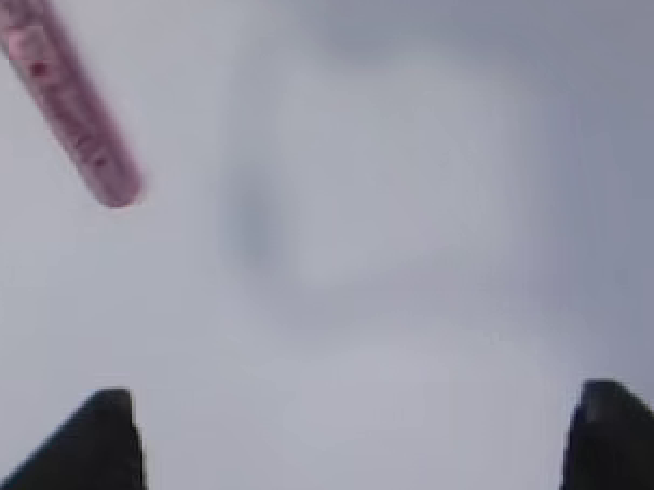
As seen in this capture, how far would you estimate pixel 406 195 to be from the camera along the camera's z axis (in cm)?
30.6

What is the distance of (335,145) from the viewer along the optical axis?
30.6cm

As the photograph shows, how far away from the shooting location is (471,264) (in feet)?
1.01

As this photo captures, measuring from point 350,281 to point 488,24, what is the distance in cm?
8.4

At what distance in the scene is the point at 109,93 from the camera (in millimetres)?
312

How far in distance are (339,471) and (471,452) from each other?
0.130 feet

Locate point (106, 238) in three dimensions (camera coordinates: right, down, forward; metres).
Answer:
(-0.066, -0.002, 0.318)

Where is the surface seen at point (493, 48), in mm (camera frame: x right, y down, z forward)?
(47, -56, 297)

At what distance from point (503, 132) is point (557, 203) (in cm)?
2.6

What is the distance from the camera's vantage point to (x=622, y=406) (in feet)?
0.36

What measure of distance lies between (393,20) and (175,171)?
0.255 feet

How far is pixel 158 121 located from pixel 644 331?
153mm

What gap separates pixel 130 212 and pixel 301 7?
0.08 metres

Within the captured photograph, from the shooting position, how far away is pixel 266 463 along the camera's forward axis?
32.3cm

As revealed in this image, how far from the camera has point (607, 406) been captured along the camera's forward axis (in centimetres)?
10.9

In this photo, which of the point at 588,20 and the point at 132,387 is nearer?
the point at 588,20

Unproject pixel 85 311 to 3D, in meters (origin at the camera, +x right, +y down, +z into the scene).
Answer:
(-0.073, 0.020, 0.322)

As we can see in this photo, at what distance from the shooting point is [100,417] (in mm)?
108

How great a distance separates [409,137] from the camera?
0.30m
